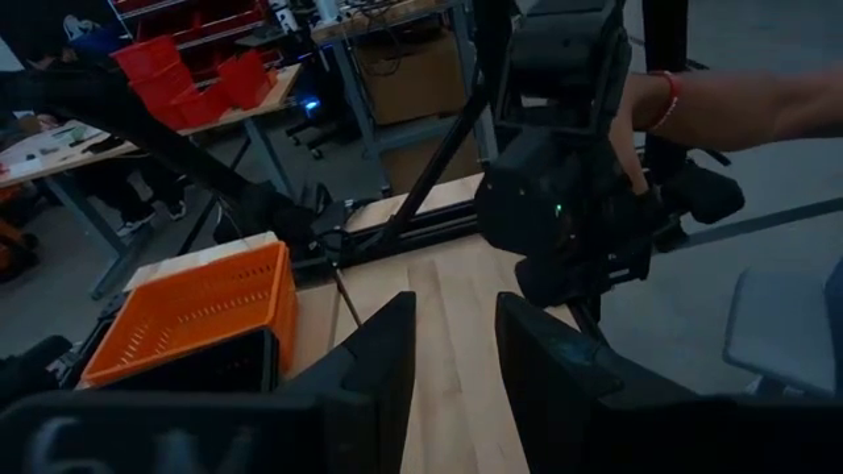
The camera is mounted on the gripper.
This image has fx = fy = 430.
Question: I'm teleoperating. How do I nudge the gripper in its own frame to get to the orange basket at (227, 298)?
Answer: 208 mm to the left, 143 mm down, 282 mm forward.

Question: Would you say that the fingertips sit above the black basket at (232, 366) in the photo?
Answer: Yes.

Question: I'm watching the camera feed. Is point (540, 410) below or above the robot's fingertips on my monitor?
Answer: Below.

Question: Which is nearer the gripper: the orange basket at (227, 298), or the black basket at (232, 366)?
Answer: The black basket.

